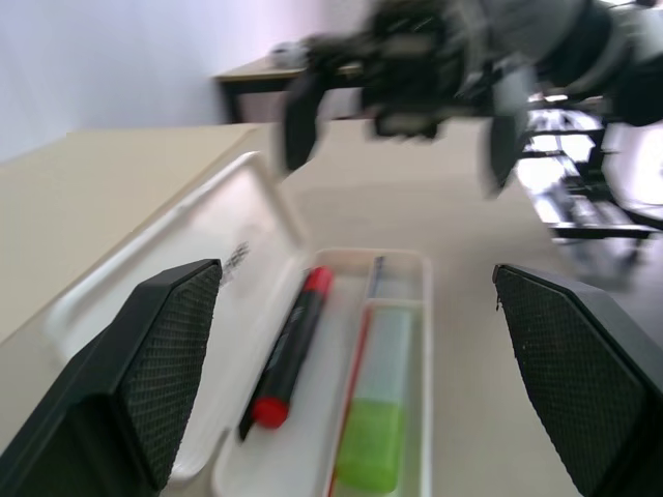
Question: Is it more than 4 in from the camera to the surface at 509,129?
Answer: Yep.

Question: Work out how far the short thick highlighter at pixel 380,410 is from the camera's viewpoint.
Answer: Approximately 8.6 in.

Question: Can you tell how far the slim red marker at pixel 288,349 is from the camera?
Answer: Approximately 10.2 in.

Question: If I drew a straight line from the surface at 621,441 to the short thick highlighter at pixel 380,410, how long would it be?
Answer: Approximately 6.6 in.

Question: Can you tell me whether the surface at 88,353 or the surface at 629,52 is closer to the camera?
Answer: The surface at 88,353.

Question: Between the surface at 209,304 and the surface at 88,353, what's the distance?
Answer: Approximately 1.3 in.

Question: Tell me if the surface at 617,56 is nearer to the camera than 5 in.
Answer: Nope.

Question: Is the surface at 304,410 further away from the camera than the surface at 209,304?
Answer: Yep.

